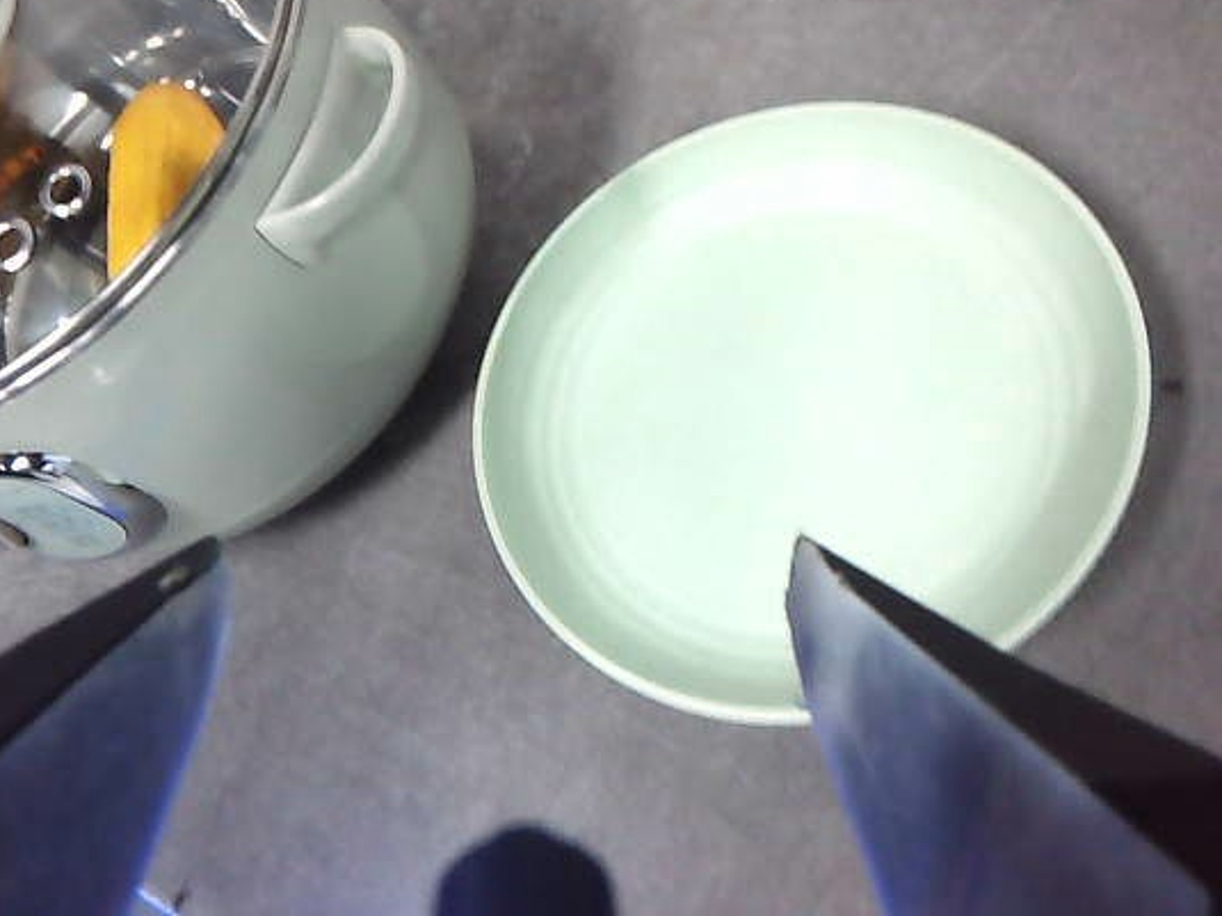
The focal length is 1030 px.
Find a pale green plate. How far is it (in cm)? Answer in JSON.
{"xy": [839, 323], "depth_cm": 33.2}
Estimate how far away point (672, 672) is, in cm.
29.6
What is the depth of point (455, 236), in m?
0.369
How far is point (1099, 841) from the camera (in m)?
0.073
